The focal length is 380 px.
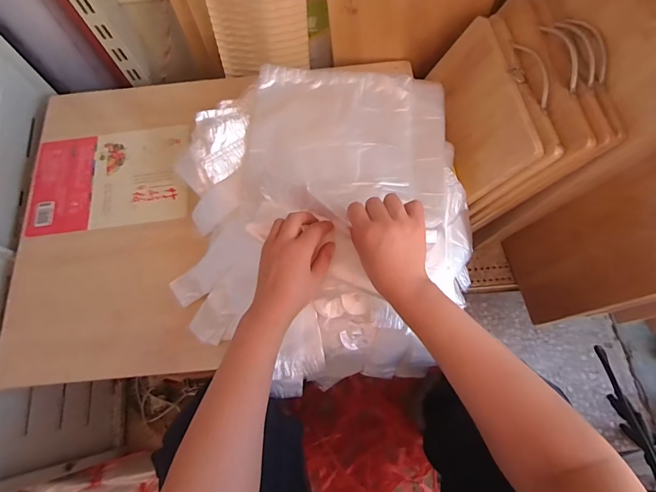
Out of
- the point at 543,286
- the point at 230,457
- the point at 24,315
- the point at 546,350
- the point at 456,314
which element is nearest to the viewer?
the point at 230,457

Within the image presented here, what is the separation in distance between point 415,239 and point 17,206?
66.4 centimetres

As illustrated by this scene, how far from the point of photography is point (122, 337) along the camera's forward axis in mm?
781

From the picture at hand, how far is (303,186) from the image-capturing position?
0.47 meters

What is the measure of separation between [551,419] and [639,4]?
497 millimetres

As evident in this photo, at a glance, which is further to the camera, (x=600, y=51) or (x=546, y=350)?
(x=546, y=350)

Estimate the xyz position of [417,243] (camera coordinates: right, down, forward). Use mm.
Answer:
(99, -3, 426)

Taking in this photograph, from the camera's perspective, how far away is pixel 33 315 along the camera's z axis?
0.60 m

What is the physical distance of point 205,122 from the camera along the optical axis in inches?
22.38

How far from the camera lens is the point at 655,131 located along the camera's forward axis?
466 mm

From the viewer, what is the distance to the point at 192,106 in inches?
31.87

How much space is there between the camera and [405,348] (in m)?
0.52

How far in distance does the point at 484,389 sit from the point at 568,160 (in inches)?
12.84

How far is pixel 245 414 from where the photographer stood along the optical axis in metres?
0.38

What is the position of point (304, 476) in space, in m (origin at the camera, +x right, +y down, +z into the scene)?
(-0.031, 0.302, 0.503)

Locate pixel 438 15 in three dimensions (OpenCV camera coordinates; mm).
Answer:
(181, -378, 627)

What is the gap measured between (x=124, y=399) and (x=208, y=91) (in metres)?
0.70

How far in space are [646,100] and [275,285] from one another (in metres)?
0.49

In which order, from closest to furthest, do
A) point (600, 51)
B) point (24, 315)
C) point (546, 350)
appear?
1. point (600, 51)
2. point (24, 315)
3. point (546, 350)

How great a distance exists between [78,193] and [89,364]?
313mm

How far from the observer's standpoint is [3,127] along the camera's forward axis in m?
0.64

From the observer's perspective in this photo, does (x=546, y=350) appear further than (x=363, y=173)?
Yes

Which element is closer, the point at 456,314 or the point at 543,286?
the point at 456,314
